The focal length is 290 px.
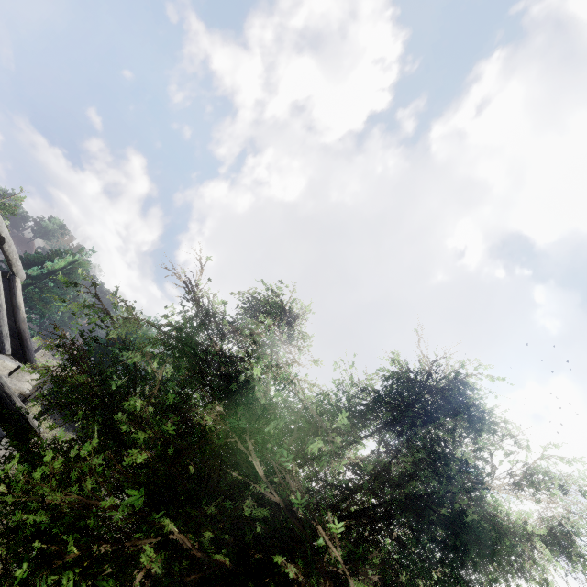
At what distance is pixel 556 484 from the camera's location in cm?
207

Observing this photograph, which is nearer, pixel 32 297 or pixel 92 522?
pixel 92 522

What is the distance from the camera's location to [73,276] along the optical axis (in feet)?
91.8

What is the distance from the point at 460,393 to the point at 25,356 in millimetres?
16596

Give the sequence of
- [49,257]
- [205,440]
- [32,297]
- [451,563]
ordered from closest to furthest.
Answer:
[205,440] < [451,563] < [32,297] < [49,257]

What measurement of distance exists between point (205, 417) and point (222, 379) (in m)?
1.24

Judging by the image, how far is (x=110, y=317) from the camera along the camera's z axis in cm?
313

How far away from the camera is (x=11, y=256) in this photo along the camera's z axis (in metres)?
12.5

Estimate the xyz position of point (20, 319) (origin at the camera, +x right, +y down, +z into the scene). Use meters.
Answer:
(-12.27, 1.18, 13.20)

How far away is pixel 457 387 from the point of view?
367cm

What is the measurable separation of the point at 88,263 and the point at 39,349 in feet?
45.1

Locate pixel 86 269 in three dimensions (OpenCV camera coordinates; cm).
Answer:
(-2025, -238, 2873)

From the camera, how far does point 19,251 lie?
7875cm

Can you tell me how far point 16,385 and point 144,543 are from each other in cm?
1328

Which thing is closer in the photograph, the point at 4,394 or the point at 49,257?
the point at 4,394

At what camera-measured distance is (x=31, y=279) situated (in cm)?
2633

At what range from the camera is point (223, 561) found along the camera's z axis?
1.07m

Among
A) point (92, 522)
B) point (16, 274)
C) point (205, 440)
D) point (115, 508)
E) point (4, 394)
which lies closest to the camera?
point (92, 522)

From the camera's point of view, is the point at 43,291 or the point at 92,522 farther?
the point at 43,291

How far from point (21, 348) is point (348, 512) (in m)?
15.7

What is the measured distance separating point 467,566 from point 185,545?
3.28 m

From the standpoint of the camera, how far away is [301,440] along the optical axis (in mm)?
4012

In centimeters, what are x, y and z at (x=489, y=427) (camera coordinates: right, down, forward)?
(240, 165, 360)
